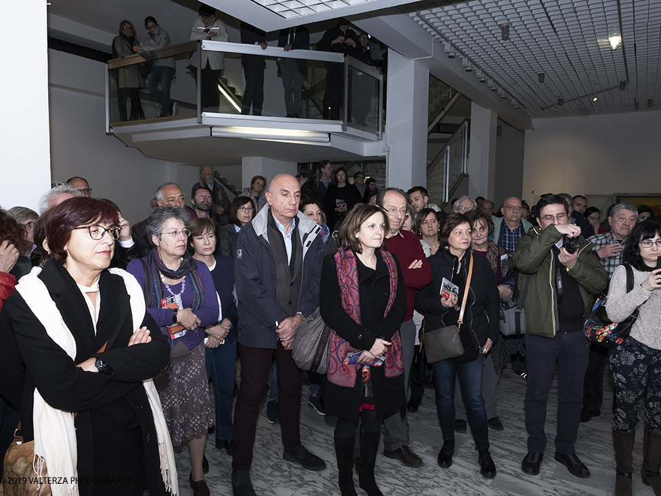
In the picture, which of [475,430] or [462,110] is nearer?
[475,430]

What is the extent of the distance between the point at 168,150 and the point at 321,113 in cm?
338

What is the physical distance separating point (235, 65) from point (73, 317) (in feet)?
21.9

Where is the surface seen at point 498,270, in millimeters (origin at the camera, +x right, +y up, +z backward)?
(1386, -184, -3974)

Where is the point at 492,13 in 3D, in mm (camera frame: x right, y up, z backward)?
(2241, 3228, -6639)

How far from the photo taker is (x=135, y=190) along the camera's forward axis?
11.4 m

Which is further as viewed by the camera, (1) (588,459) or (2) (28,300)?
(1) (588,459)

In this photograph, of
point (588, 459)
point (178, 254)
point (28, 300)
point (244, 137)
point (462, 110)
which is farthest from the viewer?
point (462, 110)

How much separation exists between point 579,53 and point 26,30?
7979 mm

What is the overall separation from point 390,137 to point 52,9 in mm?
7095

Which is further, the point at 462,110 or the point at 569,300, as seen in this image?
the point at 462,110

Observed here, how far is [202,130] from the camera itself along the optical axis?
802 centimetres

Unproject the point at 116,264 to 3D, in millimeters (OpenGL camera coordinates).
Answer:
(-1379, -104, -3178)

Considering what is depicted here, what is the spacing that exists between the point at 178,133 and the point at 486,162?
263 inches

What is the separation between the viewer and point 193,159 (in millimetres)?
10614

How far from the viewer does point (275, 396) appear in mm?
3966

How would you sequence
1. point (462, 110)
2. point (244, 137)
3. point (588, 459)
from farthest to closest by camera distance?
point (462, 110) > point (244, 137) > point (588, 459)

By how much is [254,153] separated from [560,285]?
7544 mm

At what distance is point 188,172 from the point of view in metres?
12.4

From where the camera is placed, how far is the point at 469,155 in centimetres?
1082

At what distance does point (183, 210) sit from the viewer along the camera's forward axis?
2837 millimetres

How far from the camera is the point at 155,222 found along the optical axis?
8.97ft

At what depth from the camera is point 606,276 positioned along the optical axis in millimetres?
2994
